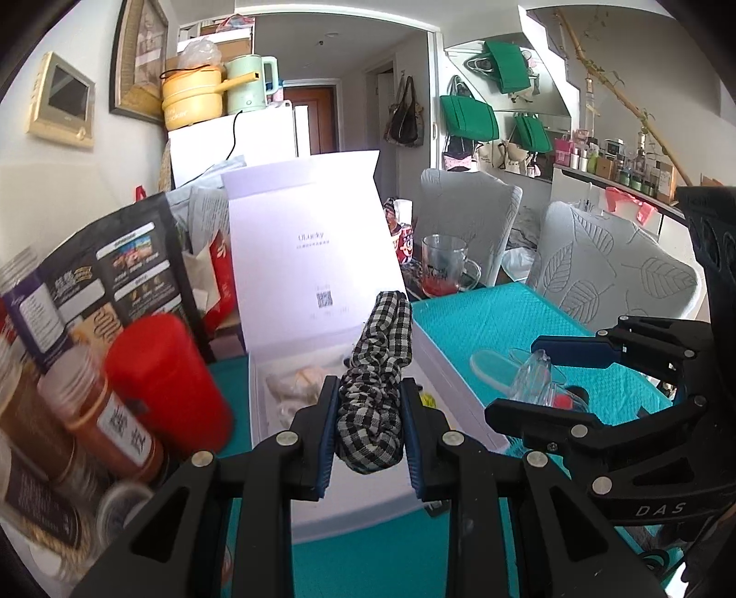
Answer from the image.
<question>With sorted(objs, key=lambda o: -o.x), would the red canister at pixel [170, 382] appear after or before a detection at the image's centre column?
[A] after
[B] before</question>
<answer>A</answer>
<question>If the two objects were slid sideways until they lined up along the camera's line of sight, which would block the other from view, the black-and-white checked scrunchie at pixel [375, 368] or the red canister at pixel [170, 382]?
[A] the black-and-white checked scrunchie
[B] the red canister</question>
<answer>A</answer>
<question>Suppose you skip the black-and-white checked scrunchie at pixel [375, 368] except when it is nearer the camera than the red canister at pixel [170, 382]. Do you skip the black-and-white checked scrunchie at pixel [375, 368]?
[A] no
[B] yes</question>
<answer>A</answer>
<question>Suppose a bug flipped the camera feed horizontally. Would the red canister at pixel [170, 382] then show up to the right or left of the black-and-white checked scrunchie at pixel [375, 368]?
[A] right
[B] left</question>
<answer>A</answer>
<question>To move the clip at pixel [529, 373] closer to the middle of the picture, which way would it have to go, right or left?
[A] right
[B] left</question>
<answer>B</answer>
